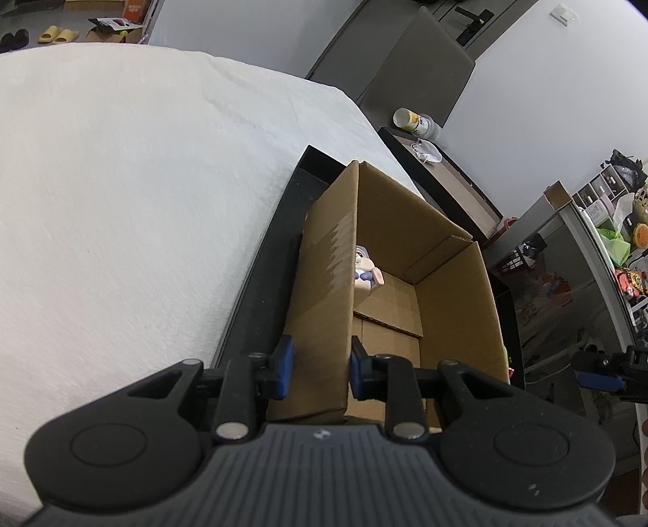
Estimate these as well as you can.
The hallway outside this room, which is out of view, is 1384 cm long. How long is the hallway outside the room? The hallway is 1384 cm long.
How far does the camera sit from the white cloth located at (121, 194)? Report lengths in centimetres. ~21.7 centimeters
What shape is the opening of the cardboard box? Roughly rectangular
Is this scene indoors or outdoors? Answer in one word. Indoors
Distance from the open cardboard box located at (388, 259) to the white cloth located at (121, 194)? Report lengths in centimetres. ~26.5 centimeters
What distance separates the black tray located at (259, 292) from the camera? Report lengths in centimetres. ~24.0 centimeters
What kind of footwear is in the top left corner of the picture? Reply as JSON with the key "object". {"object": "slippers"}
